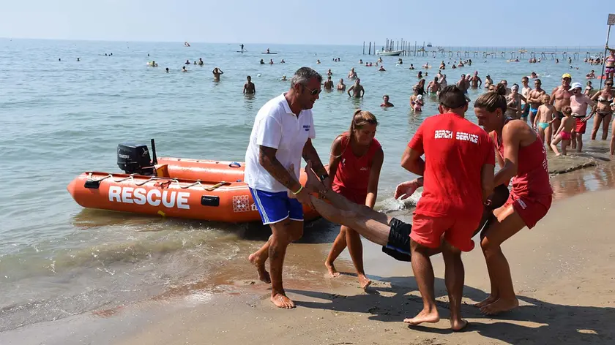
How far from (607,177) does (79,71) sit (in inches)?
1483

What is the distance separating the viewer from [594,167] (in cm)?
1013

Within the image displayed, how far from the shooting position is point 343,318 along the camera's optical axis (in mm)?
3811

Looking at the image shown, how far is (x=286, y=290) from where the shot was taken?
15.1ft

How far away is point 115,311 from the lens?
440 cm

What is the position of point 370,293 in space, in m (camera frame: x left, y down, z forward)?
(-0.51, 0.98, 4.41)

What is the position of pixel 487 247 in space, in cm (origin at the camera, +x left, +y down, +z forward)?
(-123, 51, 371)

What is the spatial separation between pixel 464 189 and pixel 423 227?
1.09 ft

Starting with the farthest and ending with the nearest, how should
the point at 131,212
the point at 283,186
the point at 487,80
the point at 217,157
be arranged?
the point at 487,80 > the point at 217,157 > the point at 131,212 > the point at 283,186

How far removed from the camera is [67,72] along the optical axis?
123 ft

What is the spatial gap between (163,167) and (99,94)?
18.5 metres

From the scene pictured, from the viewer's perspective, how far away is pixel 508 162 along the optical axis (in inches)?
136

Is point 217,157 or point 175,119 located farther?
point 175,119

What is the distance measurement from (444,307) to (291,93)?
1.90 meters

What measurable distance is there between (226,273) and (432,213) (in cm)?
276

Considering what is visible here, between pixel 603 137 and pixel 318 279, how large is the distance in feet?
37.9

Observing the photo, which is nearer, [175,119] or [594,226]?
[594,226]

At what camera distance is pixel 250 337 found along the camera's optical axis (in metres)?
3.60

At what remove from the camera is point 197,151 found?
1321cm

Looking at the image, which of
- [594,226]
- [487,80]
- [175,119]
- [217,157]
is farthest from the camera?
[487,80]

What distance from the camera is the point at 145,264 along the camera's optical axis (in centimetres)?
580

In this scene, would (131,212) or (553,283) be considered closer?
(553,283)

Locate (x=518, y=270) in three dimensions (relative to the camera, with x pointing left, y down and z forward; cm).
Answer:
(-184, 86, 473)
